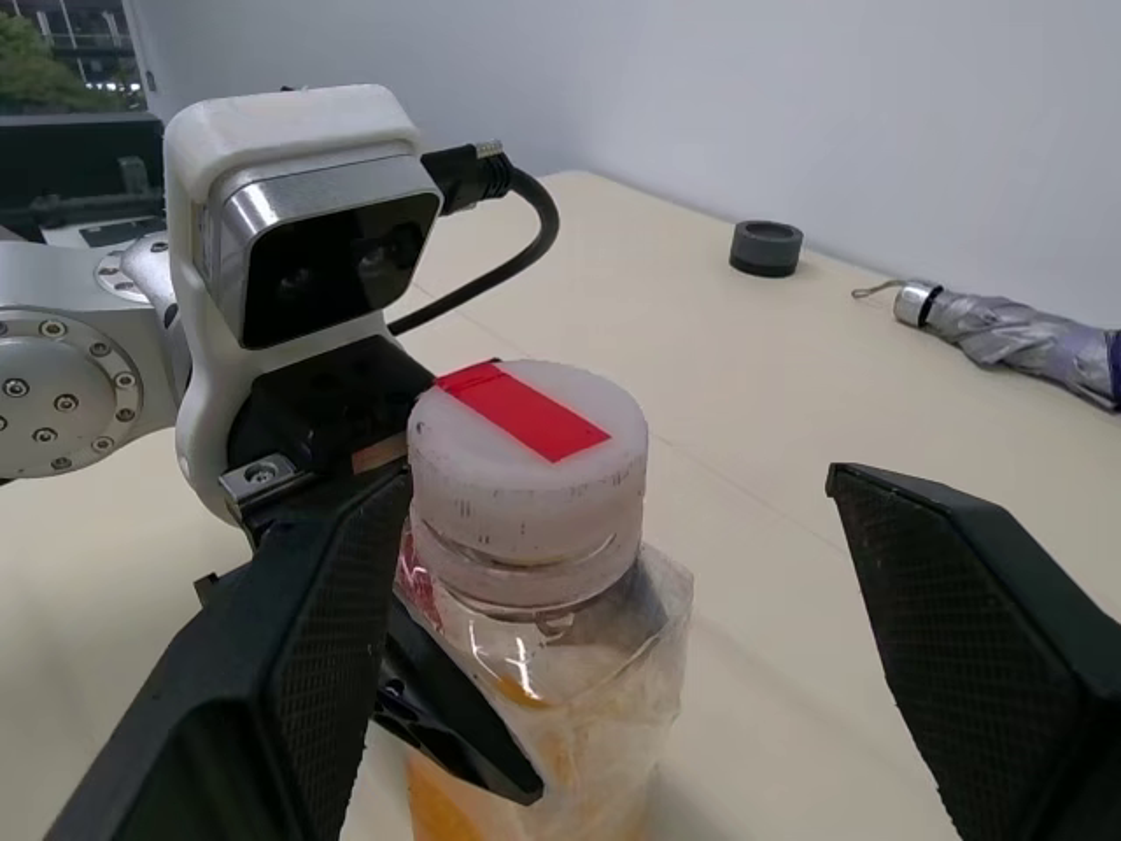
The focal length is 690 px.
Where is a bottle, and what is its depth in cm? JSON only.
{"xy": [528, 570], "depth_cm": 11.2}
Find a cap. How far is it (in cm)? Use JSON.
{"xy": [519, 530], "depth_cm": 10.7}
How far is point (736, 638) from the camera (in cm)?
29.2
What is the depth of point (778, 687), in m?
0.272
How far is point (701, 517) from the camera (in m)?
0.357
